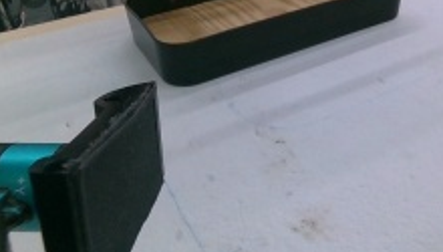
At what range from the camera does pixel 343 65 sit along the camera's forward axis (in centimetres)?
28.0

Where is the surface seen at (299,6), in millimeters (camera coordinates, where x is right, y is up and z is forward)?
(62, 95, 337)

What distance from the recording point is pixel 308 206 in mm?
188

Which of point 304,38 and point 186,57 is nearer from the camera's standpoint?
point 186,57

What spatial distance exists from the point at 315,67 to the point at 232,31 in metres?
0.06

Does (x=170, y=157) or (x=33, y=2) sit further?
(x=33, y=2)

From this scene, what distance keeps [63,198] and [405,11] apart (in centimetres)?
34.6

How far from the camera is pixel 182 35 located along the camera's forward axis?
0.31 meters

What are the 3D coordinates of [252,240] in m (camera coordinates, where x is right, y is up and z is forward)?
(0.013, -0.045, 0.177)

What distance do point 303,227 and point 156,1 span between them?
220mm

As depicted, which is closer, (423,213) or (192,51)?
(423,213)

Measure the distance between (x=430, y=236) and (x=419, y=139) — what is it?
0.201ft

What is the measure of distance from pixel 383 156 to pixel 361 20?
0.14m

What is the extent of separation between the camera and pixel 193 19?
0.33m

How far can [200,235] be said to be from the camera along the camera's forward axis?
0.596ft

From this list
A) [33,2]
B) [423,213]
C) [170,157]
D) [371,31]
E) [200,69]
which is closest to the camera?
[423,213]

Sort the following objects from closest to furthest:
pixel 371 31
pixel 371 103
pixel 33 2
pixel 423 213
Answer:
pixel 423 213 → pixel 371 103 → pixel 371 31 → pixel 33 2

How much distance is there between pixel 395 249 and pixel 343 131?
73mm

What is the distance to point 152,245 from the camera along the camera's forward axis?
18.1 centimetres

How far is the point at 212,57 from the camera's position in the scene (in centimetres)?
26.9

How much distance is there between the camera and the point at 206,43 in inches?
10.32

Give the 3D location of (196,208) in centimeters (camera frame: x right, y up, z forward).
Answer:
(-1.0, -3.5, 19.3)

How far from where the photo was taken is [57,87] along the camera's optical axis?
282 mm
